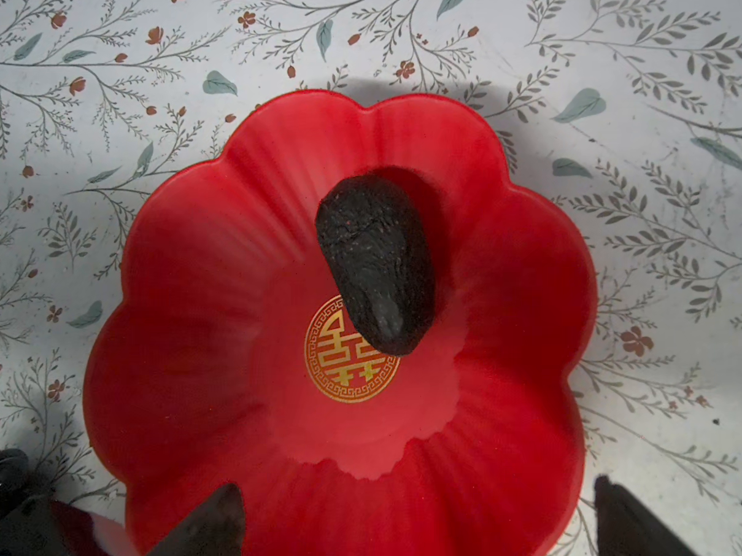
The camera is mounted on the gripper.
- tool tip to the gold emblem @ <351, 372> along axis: 12.8 cm
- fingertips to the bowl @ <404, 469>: 13.1 cm
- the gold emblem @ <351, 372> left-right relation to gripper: left
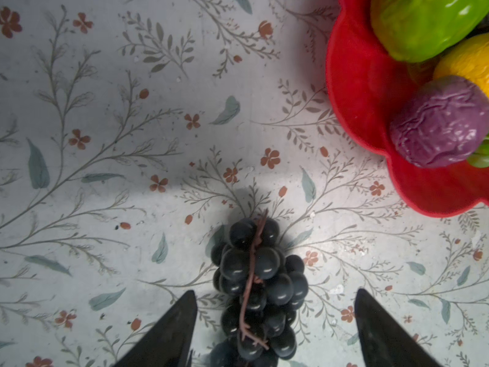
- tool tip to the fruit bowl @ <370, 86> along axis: 13.1 cm
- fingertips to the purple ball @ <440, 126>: 14.4 cm
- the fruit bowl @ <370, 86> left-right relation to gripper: right
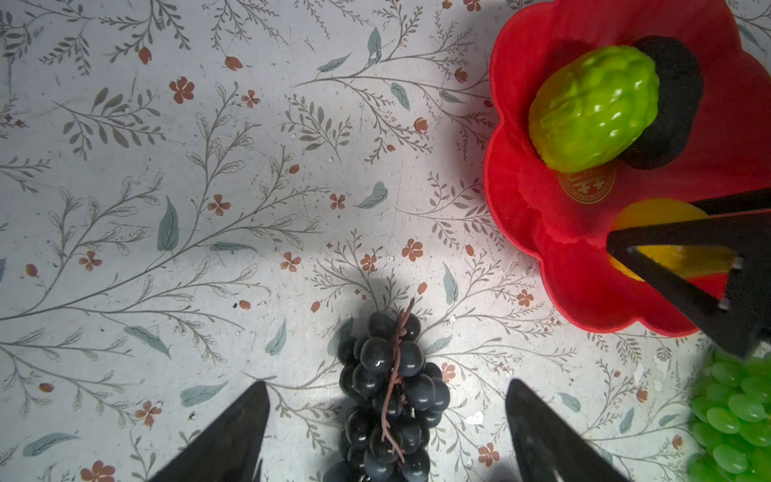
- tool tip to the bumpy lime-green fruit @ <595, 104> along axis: 12.3 cm
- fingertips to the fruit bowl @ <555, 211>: 21.4 cm
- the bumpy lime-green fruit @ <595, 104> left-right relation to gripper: right
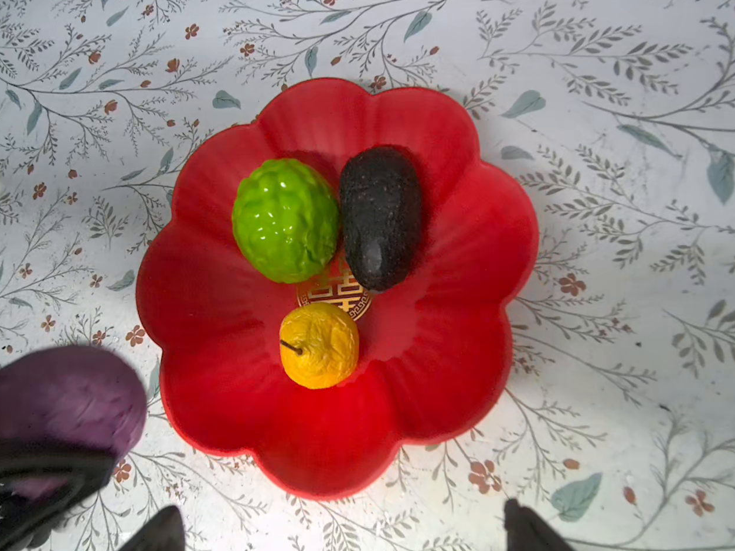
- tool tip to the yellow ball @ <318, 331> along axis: 13.7 cm
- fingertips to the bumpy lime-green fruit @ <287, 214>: 17.9 cm
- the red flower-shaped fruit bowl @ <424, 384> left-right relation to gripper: right
